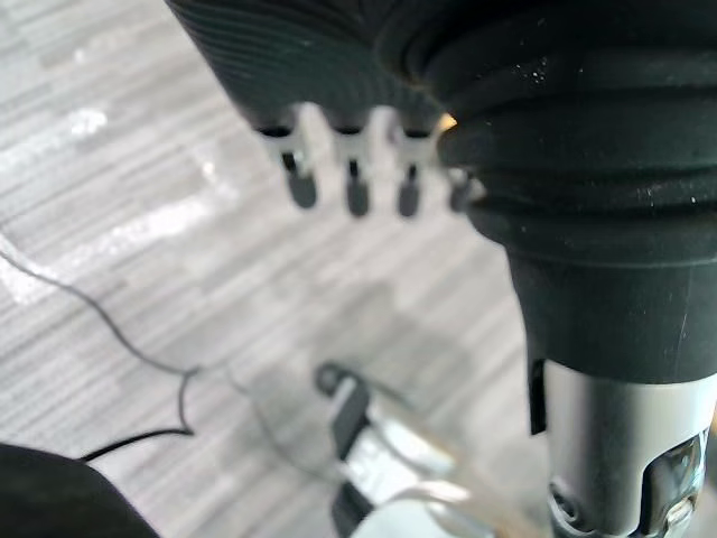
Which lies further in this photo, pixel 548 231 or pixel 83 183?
pixel 83 183

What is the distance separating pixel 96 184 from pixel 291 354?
18.49 inches

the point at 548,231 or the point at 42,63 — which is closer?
the point at 548,231

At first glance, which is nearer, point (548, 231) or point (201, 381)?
point (548, 231)

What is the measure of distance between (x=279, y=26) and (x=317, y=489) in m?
0.56

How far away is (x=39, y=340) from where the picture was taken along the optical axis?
518 millimetres

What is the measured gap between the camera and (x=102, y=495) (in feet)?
0.42

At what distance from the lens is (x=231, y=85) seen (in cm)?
9.8

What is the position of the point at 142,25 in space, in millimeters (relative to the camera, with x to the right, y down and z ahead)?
(-492, -552, 732)

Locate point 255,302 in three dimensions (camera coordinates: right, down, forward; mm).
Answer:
(-192, 40, 575)

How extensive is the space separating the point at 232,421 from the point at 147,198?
0.42 meters

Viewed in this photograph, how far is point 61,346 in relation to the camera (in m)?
0.52

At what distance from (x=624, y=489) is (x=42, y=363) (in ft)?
2.31

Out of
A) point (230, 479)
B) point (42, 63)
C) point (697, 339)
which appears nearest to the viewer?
point (697, 339)

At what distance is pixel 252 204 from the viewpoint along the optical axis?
0.63 meters

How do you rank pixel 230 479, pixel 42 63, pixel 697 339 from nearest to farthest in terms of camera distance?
pixel 697 339 → pixel 230 479 → pixel 42 63

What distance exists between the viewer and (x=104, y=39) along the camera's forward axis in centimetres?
71.0

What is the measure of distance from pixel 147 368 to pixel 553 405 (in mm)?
600

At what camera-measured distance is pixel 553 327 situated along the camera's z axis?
0.08m

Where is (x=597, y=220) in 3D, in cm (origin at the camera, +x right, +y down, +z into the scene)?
(3.9, -1.0, 5.8)

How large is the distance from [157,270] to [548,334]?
2.095 feet

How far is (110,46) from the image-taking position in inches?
27.77

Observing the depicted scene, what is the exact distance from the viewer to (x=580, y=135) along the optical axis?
54mm
